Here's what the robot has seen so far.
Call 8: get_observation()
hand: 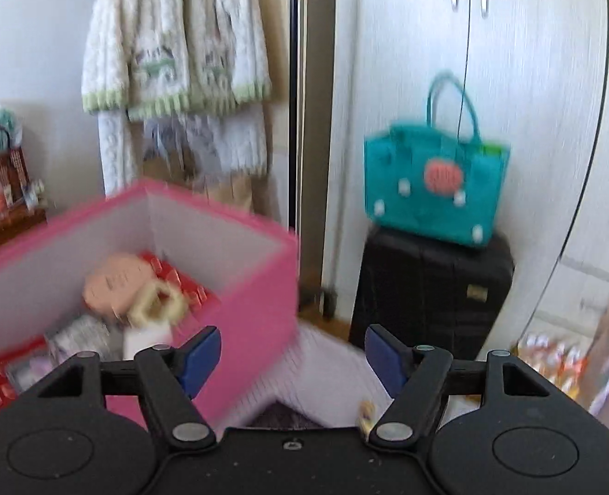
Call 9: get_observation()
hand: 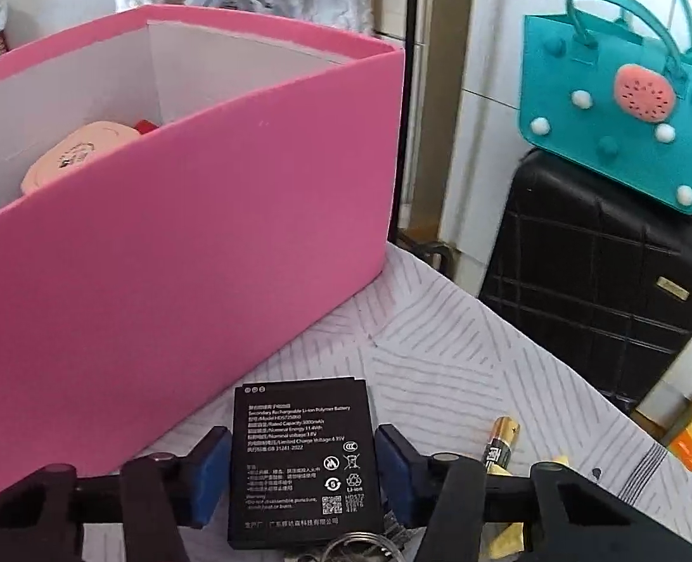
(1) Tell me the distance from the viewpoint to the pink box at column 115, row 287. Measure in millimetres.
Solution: From the lens, the pink box at column 115, row 287 is about 109 millimeters away.
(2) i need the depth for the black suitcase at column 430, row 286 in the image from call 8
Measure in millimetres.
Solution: Along the camera's viewing axis, the black suitcase at column 430, row 286 in the image from call 8 is 725 millimeters out.
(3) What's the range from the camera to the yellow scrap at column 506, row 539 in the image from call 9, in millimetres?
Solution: The yellow scrap at column 506, row 539 in the image from call 9 sits 126 millimeters from the camera.
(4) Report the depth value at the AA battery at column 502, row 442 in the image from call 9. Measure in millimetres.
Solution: The range from the camera to the AA battery at column 502, row 442 in the image from call 9 is 157 millimeters.
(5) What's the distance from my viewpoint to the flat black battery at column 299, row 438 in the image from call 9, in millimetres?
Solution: Looking through the camera, the flat black battery at column 299, row 438 in the image from call 9 is about 135 millimeters away.
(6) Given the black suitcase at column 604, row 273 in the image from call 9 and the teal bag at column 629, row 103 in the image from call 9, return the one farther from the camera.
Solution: Between the teal bag at column 629, row 103 in the image from call 9 and the black suitcase at column 604, row 273 in the image from call 9, the one that lies farther from the camera is the black suitcase.
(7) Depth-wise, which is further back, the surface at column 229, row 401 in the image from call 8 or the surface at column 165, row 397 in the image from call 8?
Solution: Of the surface at column 229, row 401 in the image from call 8 and the surface at column 165, row 397 in the image from call 8, the one sitting further away is the surface at column 229, row 401 in the image from call 8.
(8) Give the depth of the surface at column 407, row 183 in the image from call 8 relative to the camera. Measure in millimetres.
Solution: Looking through the camera, the surface at column 407, row 183 in the image from call 8 is about 700 millimeters away.
